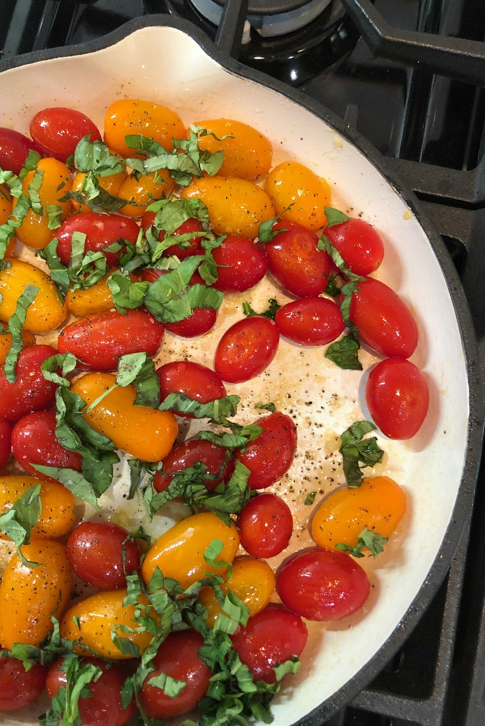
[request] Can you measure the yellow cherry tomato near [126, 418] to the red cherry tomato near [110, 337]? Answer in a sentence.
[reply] They're about 1.1 inches apart.
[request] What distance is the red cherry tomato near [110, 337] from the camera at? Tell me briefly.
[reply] Around 10.3 inches.
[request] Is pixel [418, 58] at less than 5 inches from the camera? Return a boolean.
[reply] False
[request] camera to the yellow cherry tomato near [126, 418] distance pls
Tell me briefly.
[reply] 10.1 inches or so.
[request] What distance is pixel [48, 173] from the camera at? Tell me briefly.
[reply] Looks like 10.7 inches.
